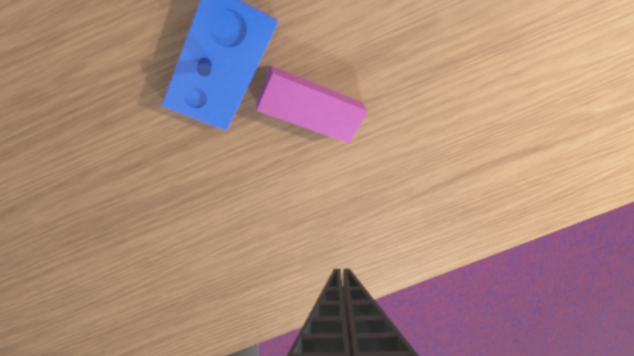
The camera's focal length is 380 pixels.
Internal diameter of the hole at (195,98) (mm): 16
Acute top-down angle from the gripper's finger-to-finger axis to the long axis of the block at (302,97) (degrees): 27
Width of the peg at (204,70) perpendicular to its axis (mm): 10
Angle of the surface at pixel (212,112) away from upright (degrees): 90
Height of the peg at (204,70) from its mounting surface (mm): 12
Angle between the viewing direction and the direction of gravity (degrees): 37
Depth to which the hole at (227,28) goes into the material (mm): 3
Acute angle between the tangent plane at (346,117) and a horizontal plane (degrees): 0
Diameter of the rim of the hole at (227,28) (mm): 26
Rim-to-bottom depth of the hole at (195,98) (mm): 3
